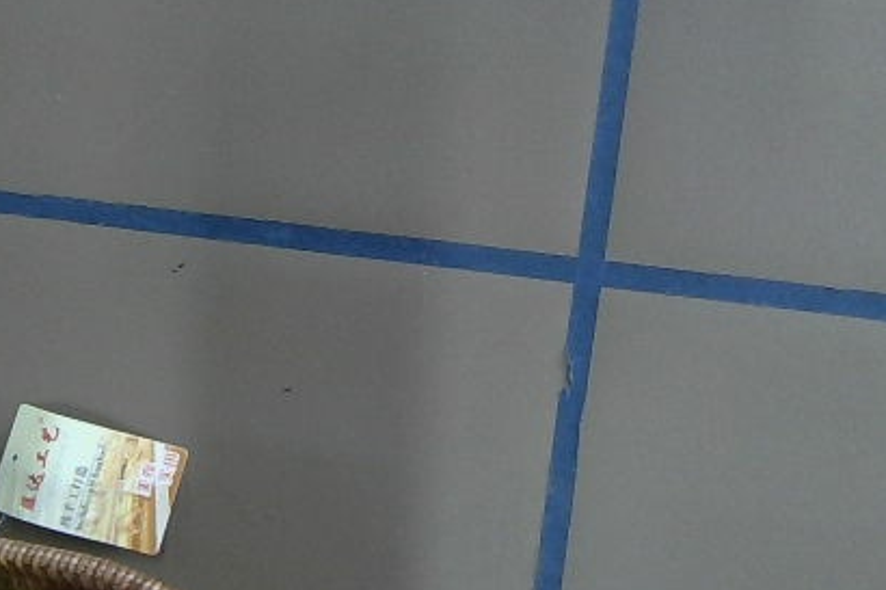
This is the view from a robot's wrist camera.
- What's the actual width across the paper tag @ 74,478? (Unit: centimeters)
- 4 centimeters
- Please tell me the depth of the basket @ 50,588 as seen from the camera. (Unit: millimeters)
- 371 millimeters
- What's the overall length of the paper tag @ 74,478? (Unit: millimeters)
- 70 millimeters
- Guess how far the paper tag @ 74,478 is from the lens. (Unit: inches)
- 15 inches
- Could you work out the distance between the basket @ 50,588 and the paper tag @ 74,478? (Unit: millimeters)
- 41 millimeters
